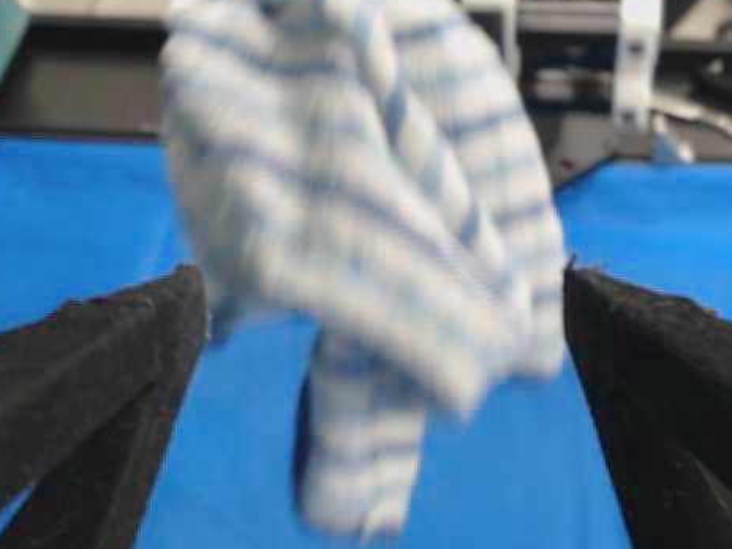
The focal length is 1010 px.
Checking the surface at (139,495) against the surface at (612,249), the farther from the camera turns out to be the surface at (612,249).
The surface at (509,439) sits 54.5 cm from the camera.
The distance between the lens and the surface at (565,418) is 55.5 cm.
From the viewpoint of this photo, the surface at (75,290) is 63.4 cm away.
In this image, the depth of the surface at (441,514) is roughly 51.0 cm.
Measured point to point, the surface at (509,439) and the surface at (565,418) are 3.5 cm apart.
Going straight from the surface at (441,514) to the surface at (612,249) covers 23.6 cm.
